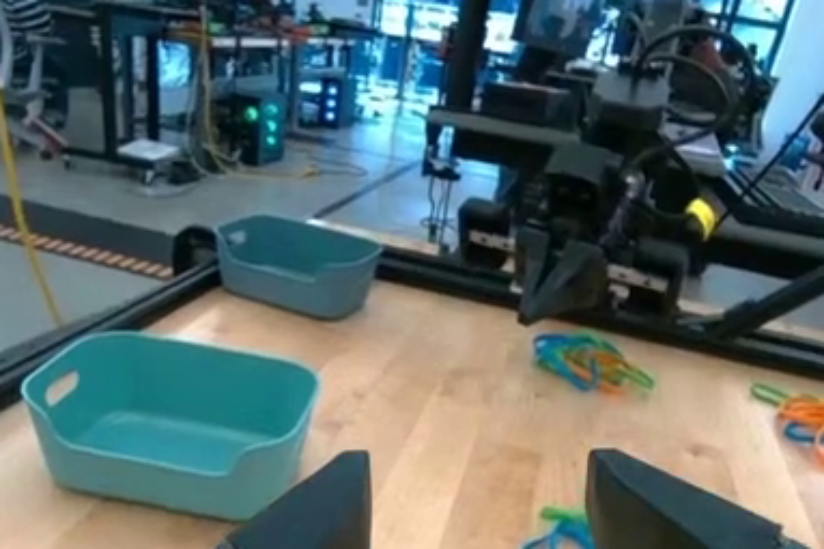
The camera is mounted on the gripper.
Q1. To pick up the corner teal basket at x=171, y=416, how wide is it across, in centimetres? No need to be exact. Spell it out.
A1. sixteen centimetres

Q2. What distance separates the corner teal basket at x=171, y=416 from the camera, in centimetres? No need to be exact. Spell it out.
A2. forty-six centimetres

